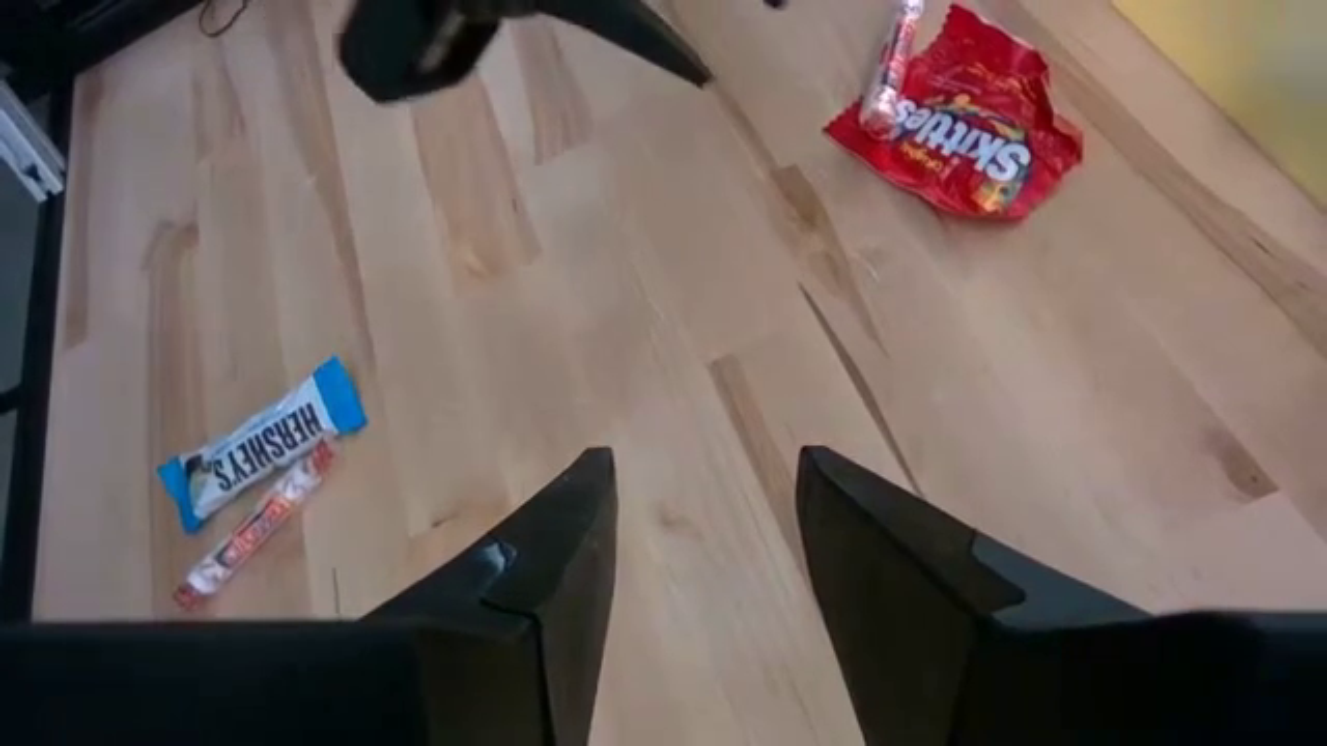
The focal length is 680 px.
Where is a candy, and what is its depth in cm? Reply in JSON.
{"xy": [204, 475], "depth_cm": 28.1}
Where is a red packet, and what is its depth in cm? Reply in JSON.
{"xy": [979, 152], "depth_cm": 23.9}
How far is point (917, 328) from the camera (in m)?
0.232
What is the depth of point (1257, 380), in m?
0.197
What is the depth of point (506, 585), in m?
0.063
